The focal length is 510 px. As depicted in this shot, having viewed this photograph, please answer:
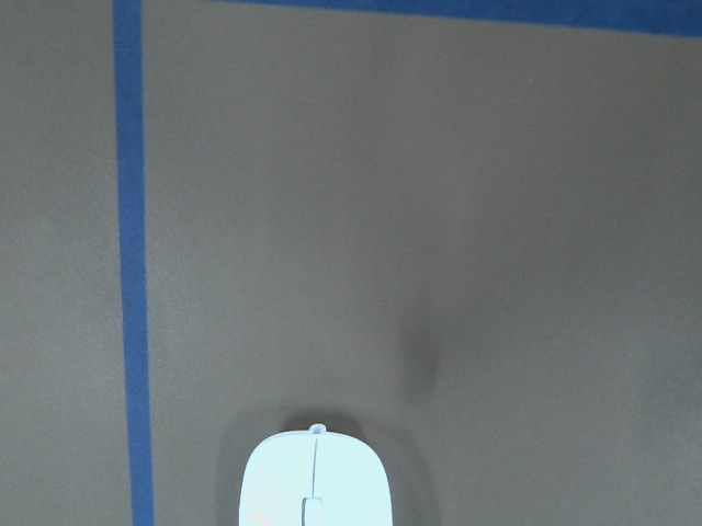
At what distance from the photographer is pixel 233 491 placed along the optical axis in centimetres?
20.8

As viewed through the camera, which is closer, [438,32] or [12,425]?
[438,32]

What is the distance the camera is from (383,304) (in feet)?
0.587

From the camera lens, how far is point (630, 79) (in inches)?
5.86

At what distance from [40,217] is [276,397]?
0.359ft

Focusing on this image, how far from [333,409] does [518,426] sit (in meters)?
0.068

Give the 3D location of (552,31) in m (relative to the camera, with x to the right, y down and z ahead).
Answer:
(0.059, -0.069, 0.149)

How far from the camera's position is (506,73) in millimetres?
153

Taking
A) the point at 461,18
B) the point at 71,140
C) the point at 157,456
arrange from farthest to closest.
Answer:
the point at 157,456, the point at 71,140, the point at 461,18

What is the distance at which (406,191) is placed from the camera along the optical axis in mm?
167

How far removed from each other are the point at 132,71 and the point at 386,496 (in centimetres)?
16.8

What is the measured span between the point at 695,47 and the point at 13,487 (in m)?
0.304

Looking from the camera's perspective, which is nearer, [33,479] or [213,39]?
[213,39]

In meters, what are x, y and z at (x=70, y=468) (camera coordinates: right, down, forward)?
(-0.119, 0.086, 0.215)

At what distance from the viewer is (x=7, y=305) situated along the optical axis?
0.649 feet

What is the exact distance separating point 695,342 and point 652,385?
0.065 ft

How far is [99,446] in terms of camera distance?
21.0cm

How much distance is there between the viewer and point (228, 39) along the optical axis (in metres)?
0.162

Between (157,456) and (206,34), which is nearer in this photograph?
(206,34)

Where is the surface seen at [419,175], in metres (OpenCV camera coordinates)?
(0.022, -0.029, 0.165)

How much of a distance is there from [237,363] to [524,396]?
0.106 m

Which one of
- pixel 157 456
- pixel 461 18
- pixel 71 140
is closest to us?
pixel 461 18

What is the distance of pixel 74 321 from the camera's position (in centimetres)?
19.6
